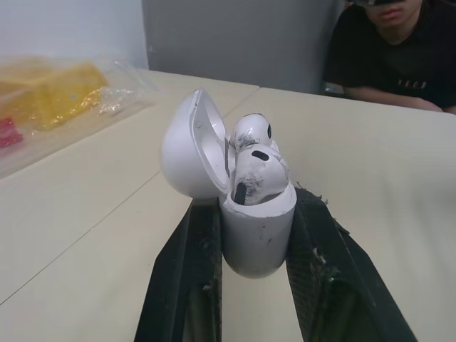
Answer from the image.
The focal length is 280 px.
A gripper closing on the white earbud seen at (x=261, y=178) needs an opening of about 0.5 inches.
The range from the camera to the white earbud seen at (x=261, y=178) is 2.6 inches.
